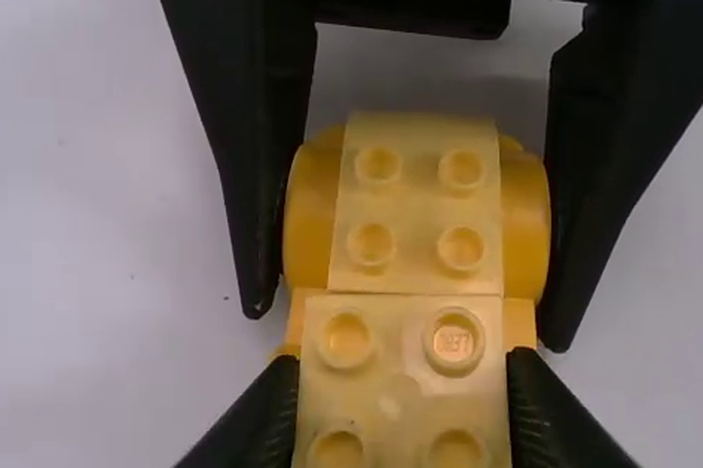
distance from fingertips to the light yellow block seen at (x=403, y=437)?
Around 0.6 in.
